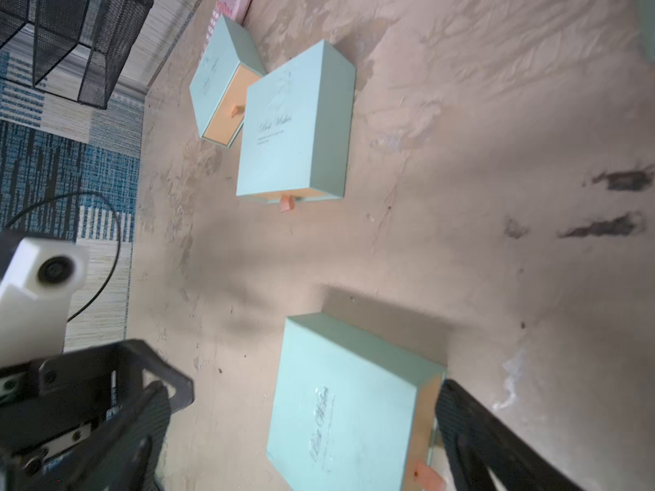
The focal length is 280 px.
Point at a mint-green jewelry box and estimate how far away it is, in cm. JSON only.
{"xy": [231, 67], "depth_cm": 27.6}
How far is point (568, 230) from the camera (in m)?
0.117
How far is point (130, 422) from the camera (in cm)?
7.6
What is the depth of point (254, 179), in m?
0.227
